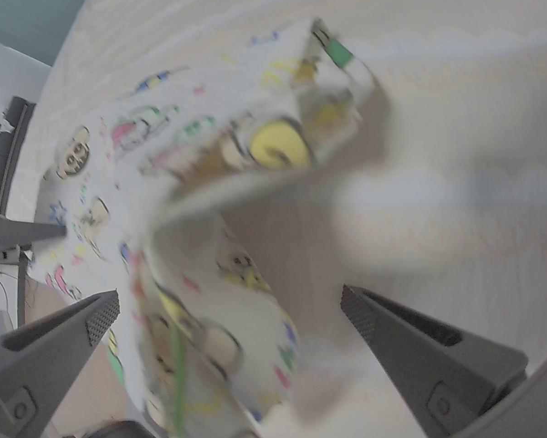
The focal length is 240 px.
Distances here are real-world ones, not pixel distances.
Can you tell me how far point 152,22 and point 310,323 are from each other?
36.7 centimetres

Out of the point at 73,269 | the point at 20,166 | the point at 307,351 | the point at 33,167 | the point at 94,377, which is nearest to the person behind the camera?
the point at 307,351

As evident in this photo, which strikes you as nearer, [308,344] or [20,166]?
[308,344]

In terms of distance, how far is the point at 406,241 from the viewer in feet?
0.313

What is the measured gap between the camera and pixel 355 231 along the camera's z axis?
0.345 ft

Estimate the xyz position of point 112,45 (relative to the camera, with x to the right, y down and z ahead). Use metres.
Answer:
(-0.266, -0.291, 0.270)

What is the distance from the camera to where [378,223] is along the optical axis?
0.101m

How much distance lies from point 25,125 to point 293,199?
2.621 meters

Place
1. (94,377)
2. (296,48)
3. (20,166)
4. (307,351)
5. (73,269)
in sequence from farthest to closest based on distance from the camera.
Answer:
(20,166), (94,377), (73,269), (307,351), (296,48)

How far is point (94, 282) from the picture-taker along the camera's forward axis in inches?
5.48

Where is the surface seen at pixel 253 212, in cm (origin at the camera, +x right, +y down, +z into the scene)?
(-1.0, -0.3, 12.7)

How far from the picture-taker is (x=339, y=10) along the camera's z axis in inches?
4.43

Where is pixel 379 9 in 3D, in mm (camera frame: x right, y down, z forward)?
(69, -116, 102)

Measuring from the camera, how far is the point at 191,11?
0.584 feet

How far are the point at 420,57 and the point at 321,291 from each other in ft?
0.401

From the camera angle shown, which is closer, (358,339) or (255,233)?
(358,339)

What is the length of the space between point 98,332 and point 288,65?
13.0 cm

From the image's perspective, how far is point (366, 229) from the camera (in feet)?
0.338

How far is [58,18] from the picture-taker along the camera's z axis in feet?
2.962

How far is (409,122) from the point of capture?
0.097 metres

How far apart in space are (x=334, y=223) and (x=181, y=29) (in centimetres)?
23.9
